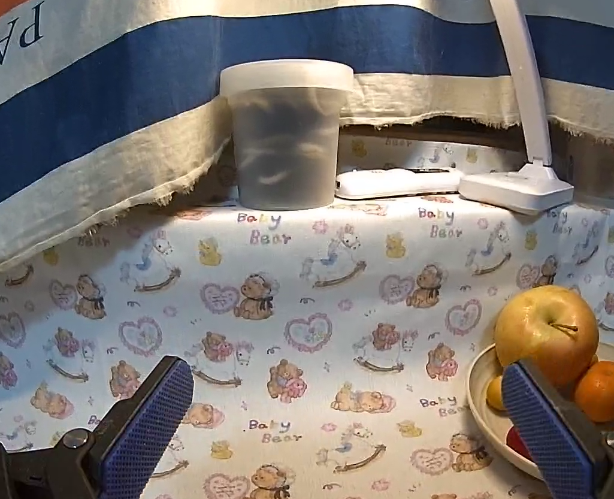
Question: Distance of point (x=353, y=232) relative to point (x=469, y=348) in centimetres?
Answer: 15.4 cm.

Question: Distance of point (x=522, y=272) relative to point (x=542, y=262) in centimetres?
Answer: 2.5 cm.

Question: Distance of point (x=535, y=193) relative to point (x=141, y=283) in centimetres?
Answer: 31.2 cm.

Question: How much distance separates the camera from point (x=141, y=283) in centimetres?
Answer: 24.6 cm.

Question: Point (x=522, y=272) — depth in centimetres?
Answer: 28.8 cm.

